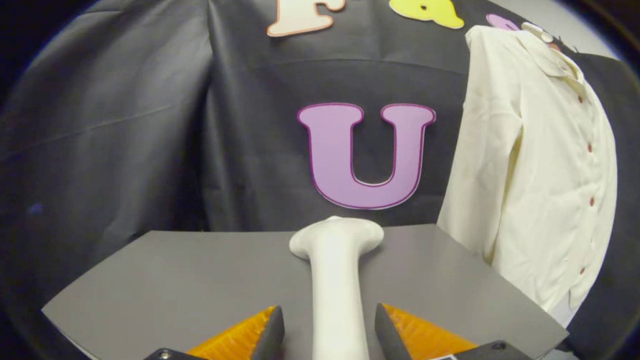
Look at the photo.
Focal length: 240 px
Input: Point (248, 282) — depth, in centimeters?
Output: About 20.7 cm.
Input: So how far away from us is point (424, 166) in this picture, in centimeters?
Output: Roughly 50.3 cm from the viewpoint.
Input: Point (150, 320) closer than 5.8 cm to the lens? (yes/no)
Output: no
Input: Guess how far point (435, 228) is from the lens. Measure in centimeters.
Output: Roughly 32.2 cm.
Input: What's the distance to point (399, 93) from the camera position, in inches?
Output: The depth is 19.0 in.
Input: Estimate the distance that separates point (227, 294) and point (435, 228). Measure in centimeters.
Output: About 30.3 cm.
